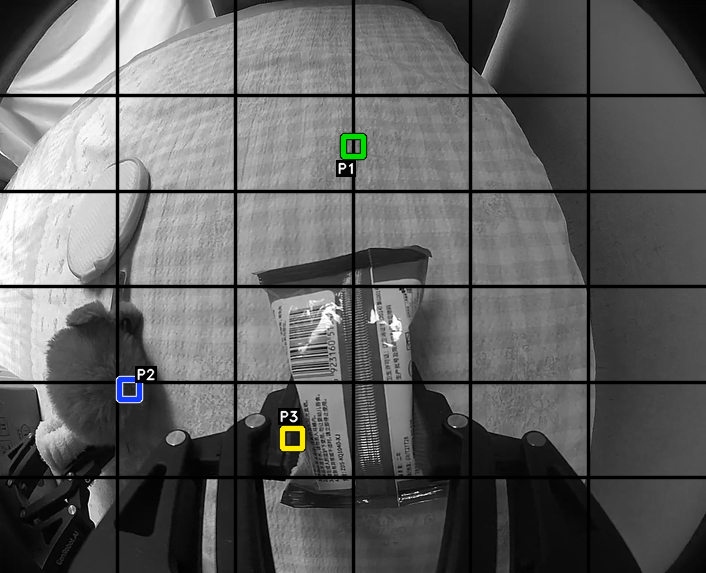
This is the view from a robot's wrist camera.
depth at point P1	14.6 centimetres
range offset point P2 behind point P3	2.0 centimetres
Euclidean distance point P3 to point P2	9.8 centimetres
